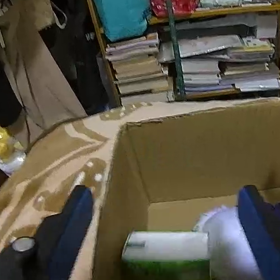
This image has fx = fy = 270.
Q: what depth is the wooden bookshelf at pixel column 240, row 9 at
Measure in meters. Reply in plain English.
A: From the viewpoint of this photo, the wooden bookshelf at pixel column 240, row 9 is 0.794 meters away.
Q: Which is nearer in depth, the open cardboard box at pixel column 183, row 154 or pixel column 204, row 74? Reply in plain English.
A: Out of the open cardboard box at pixel column 183, row 154 and pixel column 204, row 74, closest to the camera is the open cardboard box at pixel column 183, row 154.
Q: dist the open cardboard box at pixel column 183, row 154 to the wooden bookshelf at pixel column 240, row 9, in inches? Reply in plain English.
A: Measured in 3D, the distance from the open cardboard box at pixel column 183, row 154 to the wooden bookshelf at pixel column 240, row 9 is 30.8 inches.
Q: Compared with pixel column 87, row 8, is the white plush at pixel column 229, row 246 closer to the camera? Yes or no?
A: yes
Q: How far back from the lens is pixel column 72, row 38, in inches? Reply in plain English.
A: Along the camera's viewing axis, pixel column 72, row 38 is 38.6 inches out.
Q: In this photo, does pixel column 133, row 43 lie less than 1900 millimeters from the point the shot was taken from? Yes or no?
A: yes
